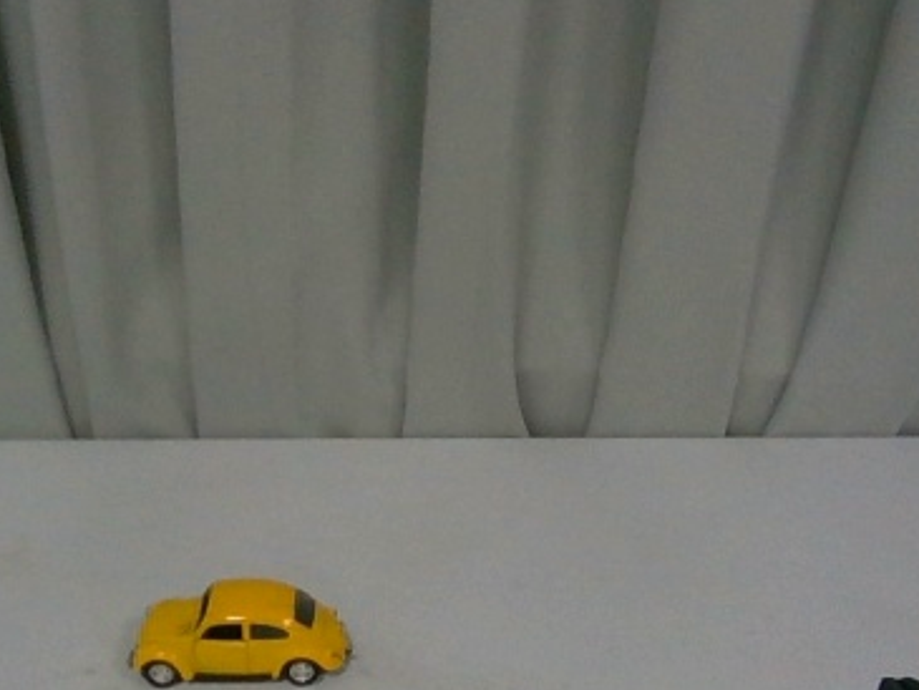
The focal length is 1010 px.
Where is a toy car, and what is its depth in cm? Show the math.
Location: (250, 628)
Edge pixels: (139, 634), (345, 630)
Size in the image = sqrt((345 - 139)^2 + (634 - 630)^2) = 206 px
Real size ≈ 9.6 cm
Distance from the camera = focal length * real size / size in the image = 1010 * 9.6 / 206 = 47.1 cm
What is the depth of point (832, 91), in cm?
55.1
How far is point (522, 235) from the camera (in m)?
0.591
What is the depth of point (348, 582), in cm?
55.5
